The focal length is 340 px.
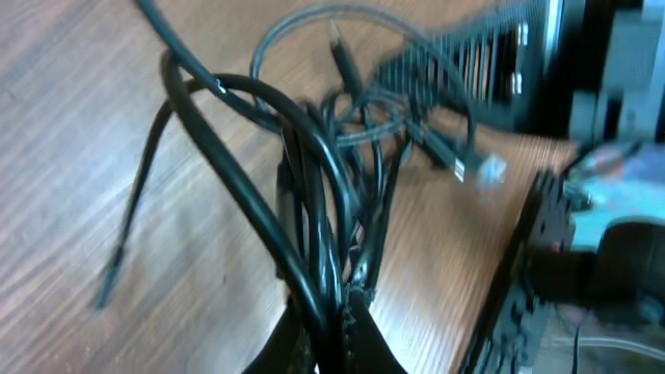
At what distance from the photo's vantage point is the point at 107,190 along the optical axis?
0.813ft

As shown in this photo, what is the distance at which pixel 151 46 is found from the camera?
27.7 centimetres

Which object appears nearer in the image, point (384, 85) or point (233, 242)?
point (384, 85)

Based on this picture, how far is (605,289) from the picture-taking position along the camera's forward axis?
0.941 ft

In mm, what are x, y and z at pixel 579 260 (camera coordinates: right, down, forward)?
(240, 71, 327)

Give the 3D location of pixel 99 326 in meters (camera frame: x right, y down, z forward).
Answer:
(-0.163, 0.097, 0.233)

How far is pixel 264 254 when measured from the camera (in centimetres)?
28.9

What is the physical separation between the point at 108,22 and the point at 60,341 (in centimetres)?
23.9

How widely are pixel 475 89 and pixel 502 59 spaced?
0.056 ft

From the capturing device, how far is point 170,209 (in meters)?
0.264

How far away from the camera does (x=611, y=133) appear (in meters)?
0.125

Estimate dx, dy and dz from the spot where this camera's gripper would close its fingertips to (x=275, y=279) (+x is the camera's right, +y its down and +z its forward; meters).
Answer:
(-0.049, 0.046, 0.195)

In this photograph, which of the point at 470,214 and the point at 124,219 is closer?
the point at 124,219

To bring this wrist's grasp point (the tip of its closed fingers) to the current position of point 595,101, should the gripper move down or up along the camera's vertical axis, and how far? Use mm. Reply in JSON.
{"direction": "up", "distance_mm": 66}

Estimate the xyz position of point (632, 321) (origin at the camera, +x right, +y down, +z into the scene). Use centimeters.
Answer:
(24.1, 10.8, 27.0)

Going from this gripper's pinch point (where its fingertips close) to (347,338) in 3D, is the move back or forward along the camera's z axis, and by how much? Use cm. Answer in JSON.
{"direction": "back", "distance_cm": 2.8}

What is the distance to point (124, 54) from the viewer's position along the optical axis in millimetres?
268

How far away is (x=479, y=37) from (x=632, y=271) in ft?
0.835

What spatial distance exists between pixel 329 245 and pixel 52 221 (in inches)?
9.33

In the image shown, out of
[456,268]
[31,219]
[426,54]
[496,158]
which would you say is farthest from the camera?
[496,158]

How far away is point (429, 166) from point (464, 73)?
229 mm

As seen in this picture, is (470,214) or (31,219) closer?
(31,219)

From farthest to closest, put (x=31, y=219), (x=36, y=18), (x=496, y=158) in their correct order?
(x=496, y=158) → (x=36, y=18) → (x=31, y=219)

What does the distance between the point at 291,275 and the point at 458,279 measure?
0.338 meters

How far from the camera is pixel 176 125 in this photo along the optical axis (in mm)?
276

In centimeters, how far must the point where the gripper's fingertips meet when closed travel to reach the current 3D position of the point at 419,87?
12.1

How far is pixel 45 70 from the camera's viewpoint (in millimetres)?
244
